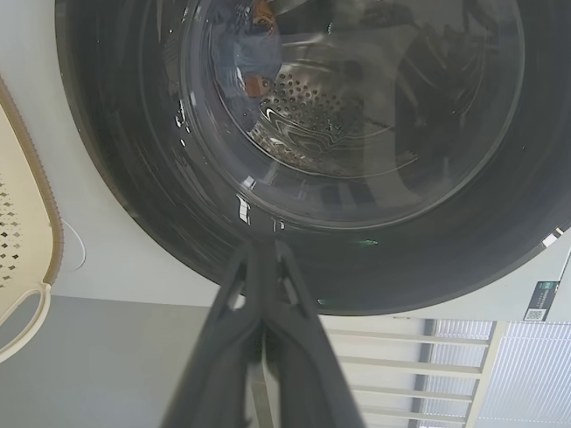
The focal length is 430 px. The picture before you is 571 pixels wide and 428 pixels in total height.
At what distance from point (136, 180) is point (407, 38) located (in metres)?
0.279

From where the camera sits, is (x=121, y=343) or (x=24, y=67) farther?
(x=121, y=343)

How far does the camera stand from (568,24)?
0.289 meters

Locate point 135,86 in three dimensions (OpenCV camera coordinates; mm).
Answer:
(-127, -109, 353)

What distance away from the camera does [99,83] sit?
34.9 centimetres

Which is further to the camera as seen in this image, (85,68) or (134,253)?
(134,253)

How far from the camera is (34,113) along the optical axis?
42.1cm

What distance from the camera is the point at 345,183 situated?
1.527 ft

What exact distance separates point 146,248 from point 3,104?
0.217 meters

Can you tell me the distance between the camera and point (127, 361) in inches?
34.89

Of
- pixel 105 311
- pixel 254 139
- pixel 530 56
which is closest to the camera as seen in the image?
pixel 530 56

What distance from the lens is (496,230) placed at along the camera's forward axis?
0.389 m

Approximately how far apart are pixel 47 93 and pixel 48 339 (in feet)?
1.355

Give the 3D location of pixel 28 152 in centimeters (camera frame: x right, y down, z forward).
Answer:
(-26.7, -6.3, 43.1)

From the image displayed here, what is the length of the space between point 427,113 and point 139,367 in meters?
0.812

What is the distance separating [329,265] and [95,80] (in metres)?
0.278

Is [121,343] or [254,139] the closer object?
[254,139]

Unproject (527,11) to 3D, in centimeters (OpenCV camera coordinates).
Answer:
(18.3, -15.3, 31.2)

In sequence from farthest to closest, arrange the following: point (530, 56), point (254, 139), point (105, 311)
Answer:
point (105, 311)
point (254, 139)
point (530, 56)

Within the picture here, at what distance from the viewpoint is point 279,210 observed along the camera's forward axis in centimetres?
44.9

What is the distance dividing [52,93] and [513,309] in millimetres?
540

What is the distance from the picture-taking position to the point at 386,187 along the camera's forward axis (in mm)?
442

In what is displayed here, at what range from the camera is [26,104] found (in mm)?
416
